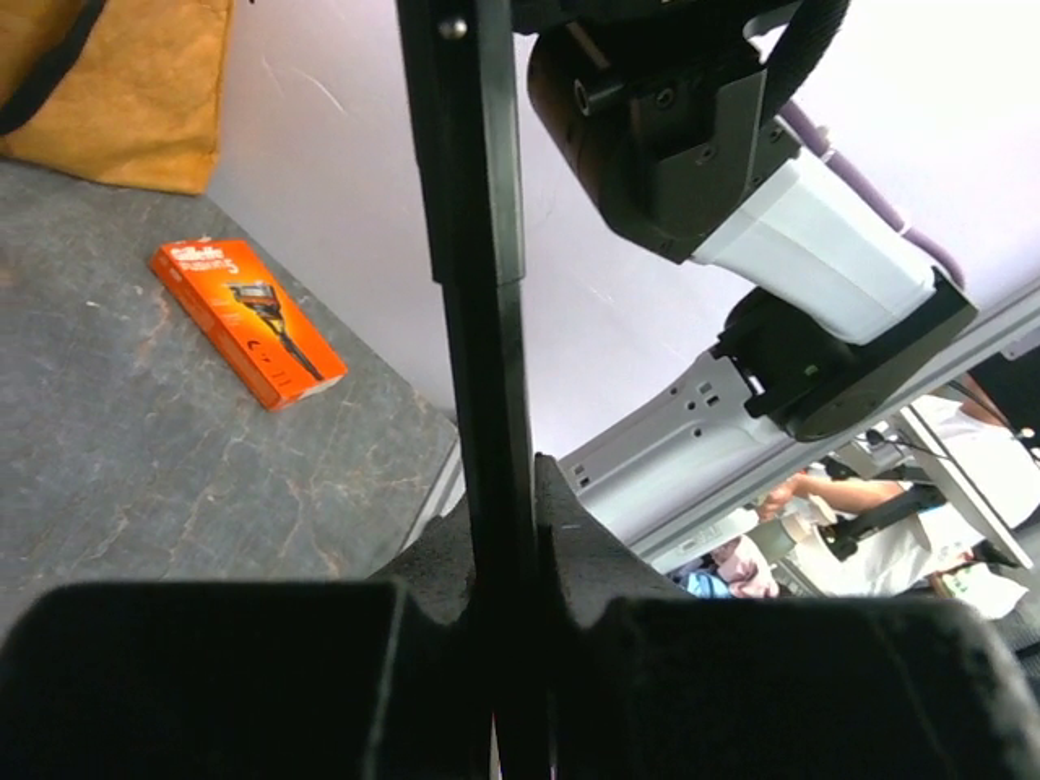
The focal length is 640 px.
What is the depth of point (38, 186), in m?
0.531
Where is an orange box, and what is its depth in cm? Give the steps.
Location: (218, 280)
Edge pixels: (187, 241), (311, 394)
Apparent size = √((311 − 187)² + (394 − 241)²) = 197 px
Real size ≈ 18.5 cm
Depth = focal length × real size / apparent size = 640 × 18.5 / 197 = 60.1 cm
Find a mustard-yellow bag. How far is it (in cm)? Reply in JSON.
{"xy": [109, 82], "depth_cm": 53.0}
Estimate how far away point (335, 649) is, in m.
0.032
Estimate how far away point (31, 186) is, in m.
0.526
